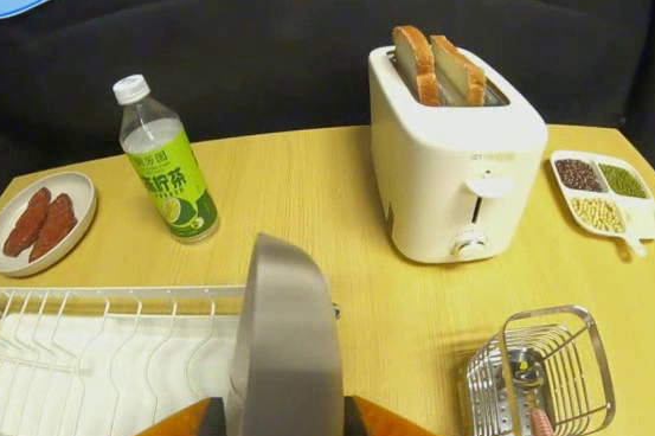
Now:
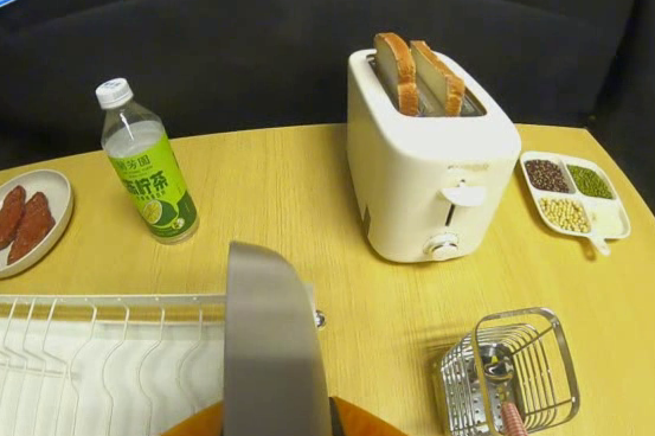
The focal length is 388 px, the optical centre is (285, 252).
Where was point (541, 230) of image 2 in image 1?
[574, 230]
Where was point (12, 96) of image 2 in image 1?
[37, 100]
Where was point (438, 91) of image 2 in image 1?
[459, 83]
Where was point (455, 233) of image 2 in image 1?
[482, 231]
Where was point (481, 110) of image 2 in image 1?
[504, 100]
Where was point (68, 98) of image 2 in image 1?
[91, 103]
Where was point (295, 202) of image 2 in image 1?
[318, 202]
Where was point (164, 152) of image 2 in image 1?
[182, 150]
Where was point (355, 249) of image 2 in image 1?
[379, 250]
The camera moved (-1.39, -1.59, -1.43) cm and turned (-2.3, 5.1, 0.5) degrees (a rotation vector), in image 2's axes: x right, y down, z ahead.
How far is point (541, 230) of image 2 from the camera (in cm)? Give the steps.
Match in image 1: (574, 230)
Lens distortion: too large to triangulate
Estimated depth ≈ 39.7 cm
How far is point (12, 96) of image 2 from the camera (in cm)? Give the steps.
Match in image 1: (37, 100)
Lens distortion: too large to triangulate
Estimated depth ≈ 47.3 cm
